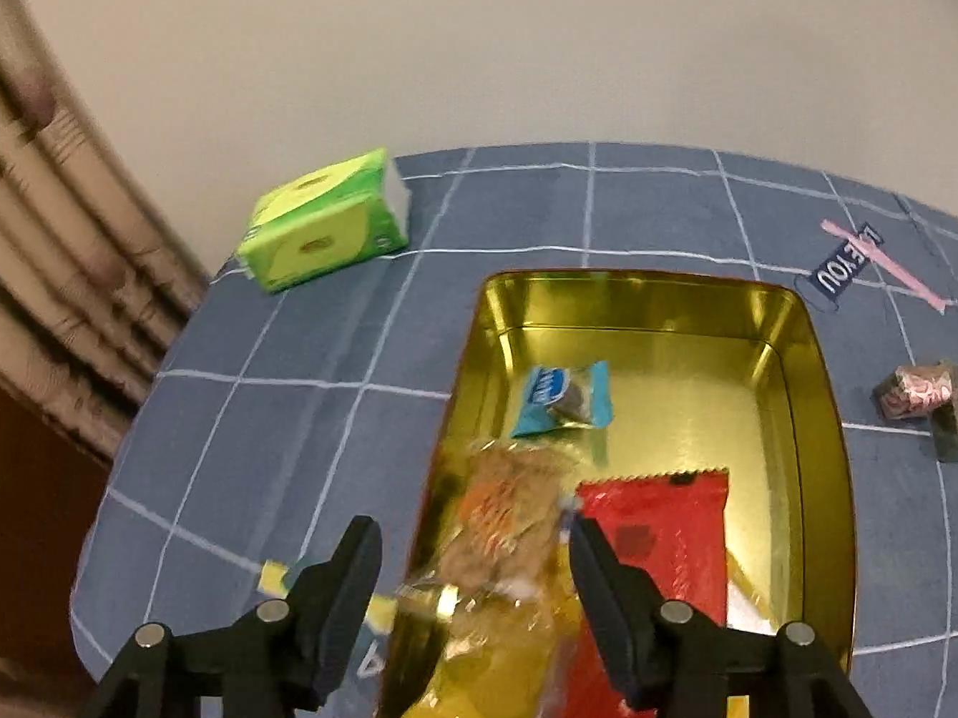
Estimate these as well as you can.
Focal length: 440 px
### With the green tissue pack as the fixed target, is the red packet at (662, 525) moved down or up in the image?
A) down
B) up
B

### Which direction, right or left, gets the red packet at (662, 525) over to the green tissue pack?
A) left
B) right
A

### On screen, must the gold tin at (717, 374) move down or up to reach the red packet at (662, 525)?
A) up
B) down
B

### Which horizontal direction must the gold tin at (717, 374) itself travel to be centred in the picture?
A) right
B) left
B

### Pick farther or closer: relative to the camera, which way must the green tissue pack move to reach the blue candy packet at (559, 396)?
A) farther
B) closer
B

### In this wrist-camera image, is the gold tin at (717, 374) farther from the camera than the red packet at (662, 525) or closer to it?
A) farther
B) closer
A

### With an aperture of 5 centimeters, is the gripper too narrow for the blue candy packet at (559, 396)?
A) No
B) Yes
A

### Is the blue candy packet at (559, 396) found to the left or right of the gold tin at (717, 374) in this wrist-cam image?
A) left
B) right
A

